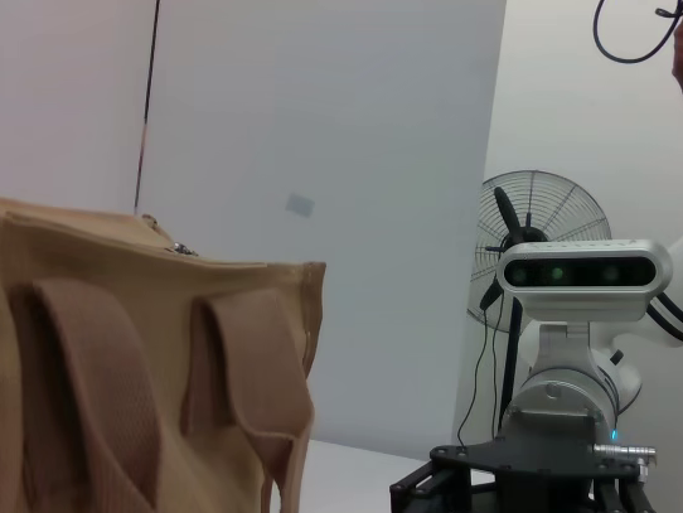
How far away does point (279, 246) sit from the point where this was shot in centimeters? Spell it out. -> ninety-three centimetres
How far away does point (653, 73) sit from the point where this was shot in centimeters? Spell it out. -> two hundred four centimetres
How far away does point (497, 345) sit from the point where this was shot in centimeters? Spell it out. -> two hundred twenty-five centimetres
How far away does point (71, 134) sit from the point where this was shot in centimeters? Spell it out. -> eighty centimetres
How far away does point (396, 445) sit from the point where this was shot in centimeters? Spell it out. -> ninety centimetres
How far away does point (53, 141) sit from the point where this was shot in centimeters? Spell it out. -> seventy-seven centimetres
